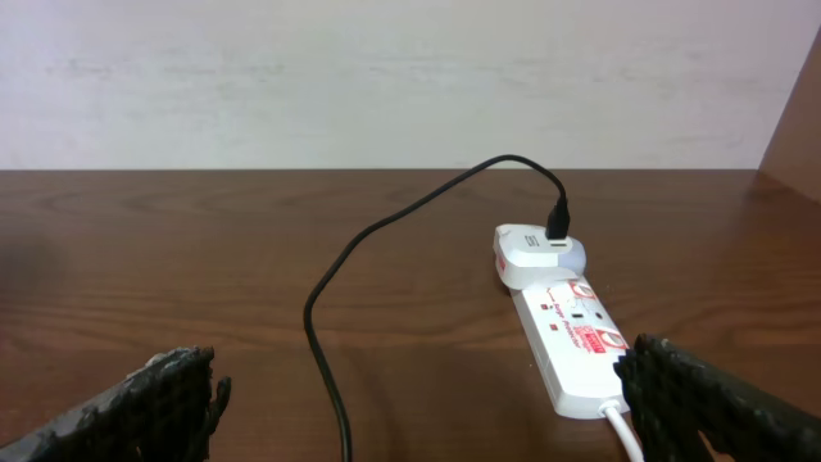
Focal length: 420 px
Side to side, the width of the socket is about 6.6 centimetres.
The distance of the white adapter located at [533, 252] from the socket located at [577, 339] is about 7.5 centimetres.
